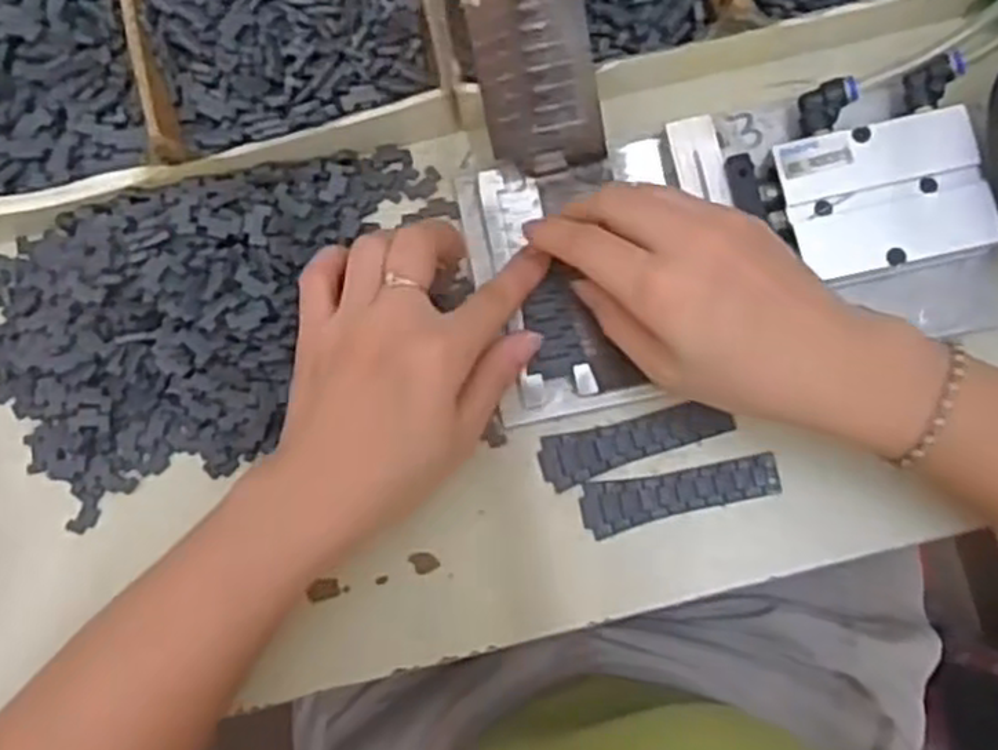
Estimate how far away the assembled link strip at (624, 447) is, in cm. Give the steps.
Endpoints: (542, 474), (720, 411)
Actual span: about 8.4 cm
Span in the image = sqrt((720 - 542)^2 + (474 - 411)^2) = 189 px
Focal length: about 960 px
Distance from the camera = focal length * actual span / span in the image = 960 * 8.4 / 189 = 42.7 cm
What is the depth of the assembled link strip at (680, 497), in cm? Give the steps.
Endpoints: (581, 515), (776, 463)
Actual span: about 8.8 cm
Span in the image = sqrt((776 - 581)^2 + (515 - 463)^2) = 202 px
Distance from the camera = focal length * actual span / span in the image = 960 * 8.8 / 202 = 41.8 cm
